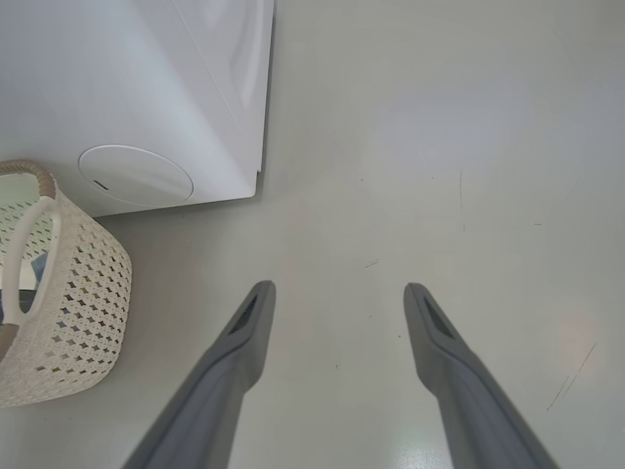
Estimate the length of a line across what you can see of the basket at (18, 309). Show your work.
True span ≈ 21.8 cm
Opposite edges: (18, 160), (18, 405)
Span in the image = 405 − 160 = 245 px
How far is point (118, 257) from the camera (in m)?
0.36
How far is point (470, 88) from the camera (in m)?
0.42
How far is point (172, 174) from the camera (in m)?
0.34
